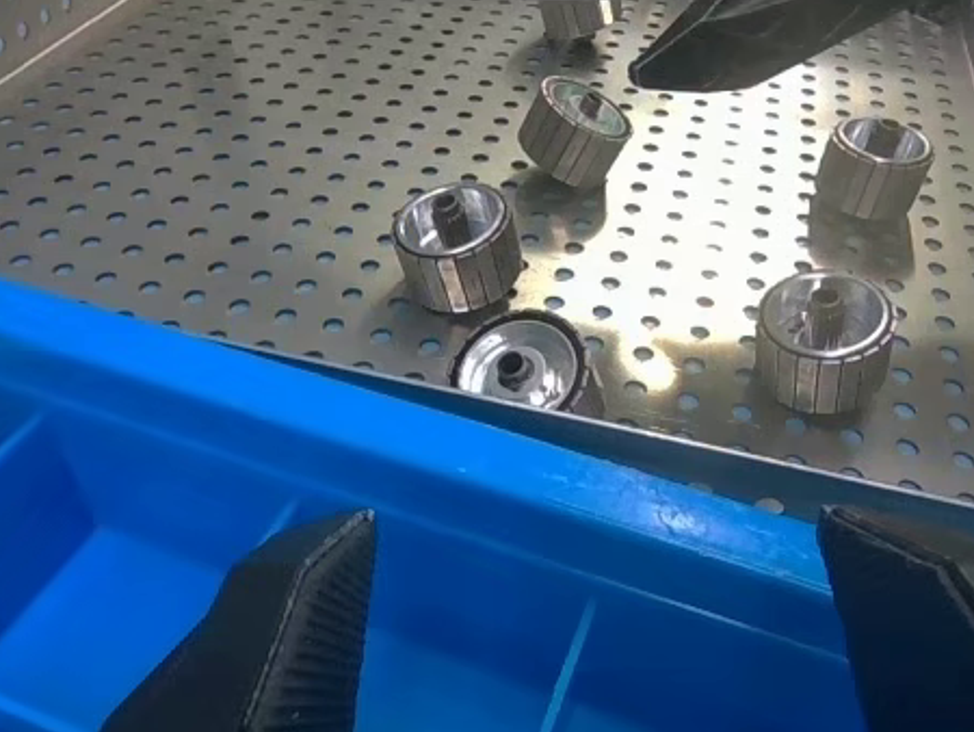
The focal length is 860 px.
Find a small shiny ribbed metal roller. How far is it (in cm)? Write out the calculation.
Pixel: (574, 131)
Edge pixels: (532, 108), (615, 158)
Size in pixels = √((615 - 532)² + (158 - 108)²) = 97 px
Real size ≈ 3.5 cm
Distance from the camera = focal length × real size / size in pixels = 860 × 3.5 / 97 = 31.0 cm
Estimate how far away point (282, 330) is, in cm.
25.9
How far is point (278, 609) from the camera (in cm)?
7.5
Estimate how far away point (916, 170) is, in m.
0.307
